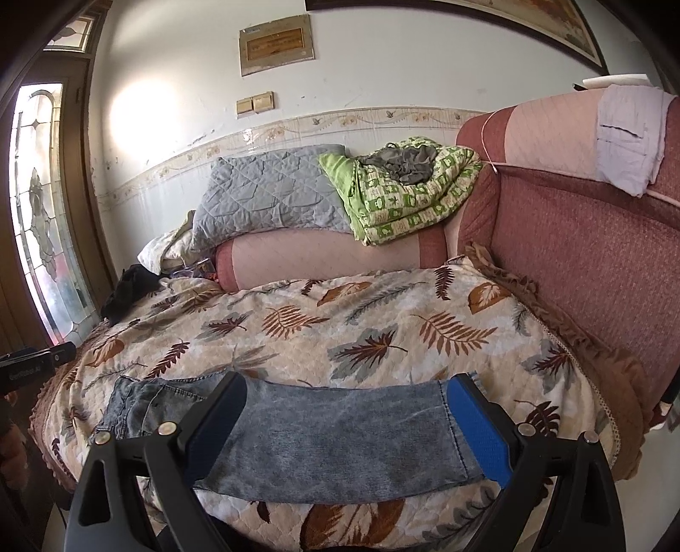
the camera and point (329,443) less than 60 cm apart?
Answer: Yes
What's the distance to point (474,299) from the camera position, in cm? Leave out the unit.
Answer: 57.8
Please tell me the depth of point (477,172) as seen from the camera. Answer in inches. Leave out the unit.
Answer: 26.5
